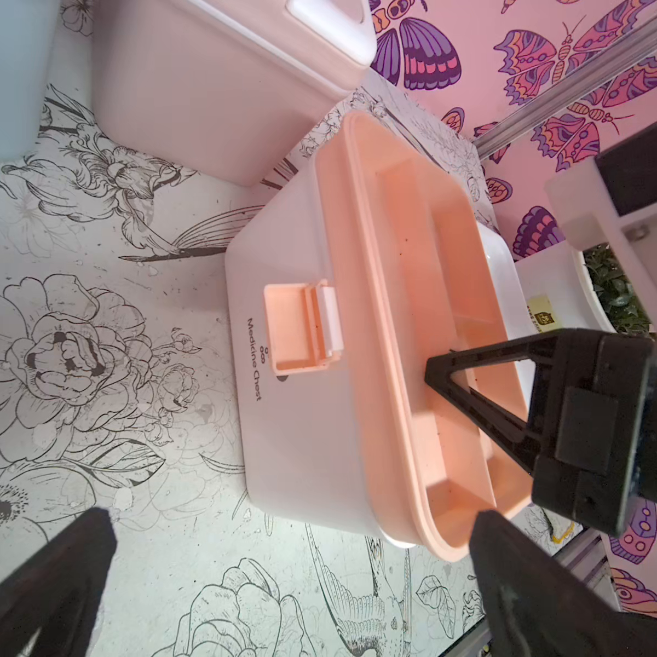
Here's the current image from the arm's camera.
How broad is the peach latch?
Options: 2.0 centimeters | 1.0 centimeters | 3.7 centimeters | 0.6 centimeters
3.7 centimeters
